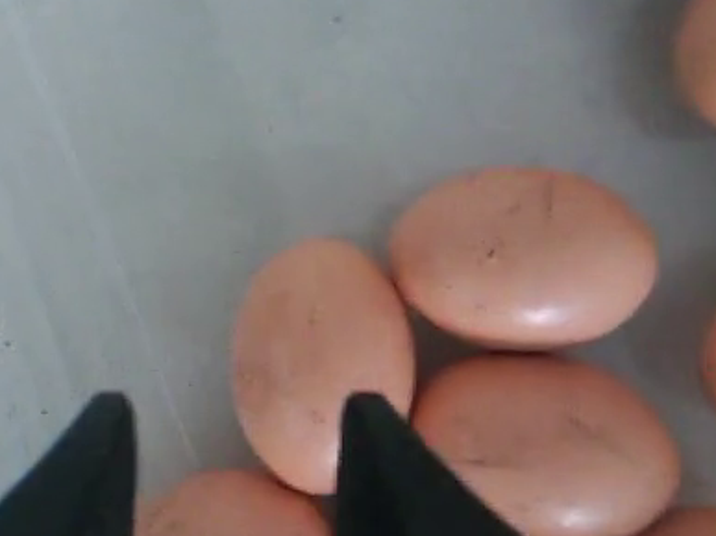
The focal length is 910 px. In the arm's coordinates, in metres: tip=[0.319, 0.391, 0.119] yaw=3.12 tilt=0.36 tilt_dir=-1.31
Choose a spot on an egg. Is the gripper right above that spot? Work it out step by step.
Egg: at (324, 331)
Spot straight below the gripper: (273, 359)
Gap right in the image ≈ 0.011 m
Gap up in the image ≈ 0.006 m
Image right, in the arm's axes = (cos(yaw), sin(yaw)) = (cos(3.12), sin(3.12)) = (-1.000, 0.022)
Image up, in the arm's axes = (-sin(yaw), cos(yaw)) = (-0.022, -1.000)
Move = gap right × image right + gap up × image up = 0.011 × (-1.000, 0.022) + 0.006 × (-0.022, -1.000) = (-0.011, -0.006) m
New position = tip + move = (0.319, 0.391) + (-0.011, -0.006) = (0.308, 0.385) m
Distance to move = √((-0.011)² + (-0.006)²) = 0.013 m
Lined up (within 0.02 m)? 0.013 < 0.02, so yes
